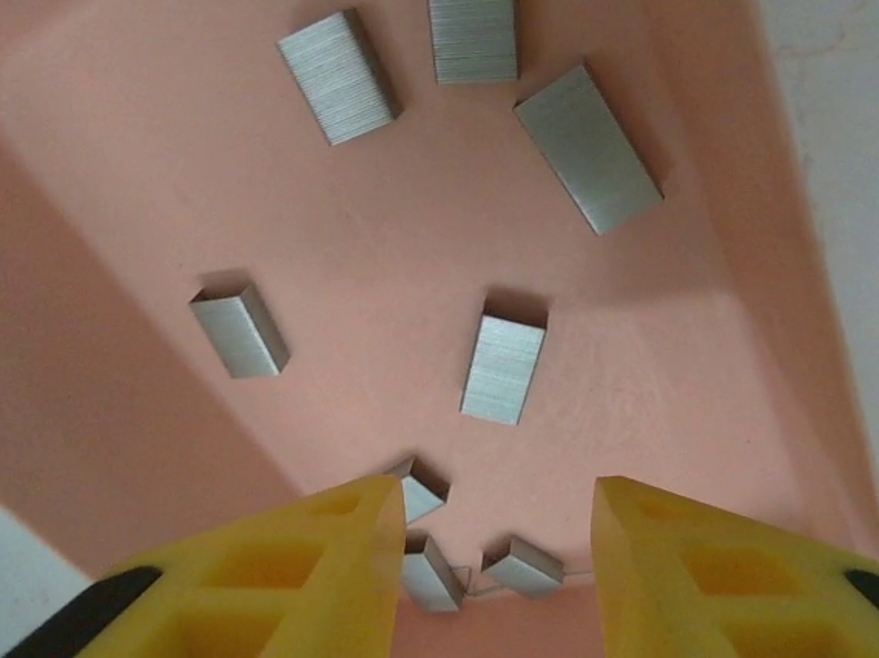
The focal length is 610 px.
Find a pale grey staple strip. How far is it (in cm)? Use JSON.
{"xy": [566, 117], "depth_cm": 9.2}
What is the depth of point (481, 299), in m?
0.116
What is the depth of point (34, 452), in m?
0.102
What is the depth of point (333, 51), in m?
0.091
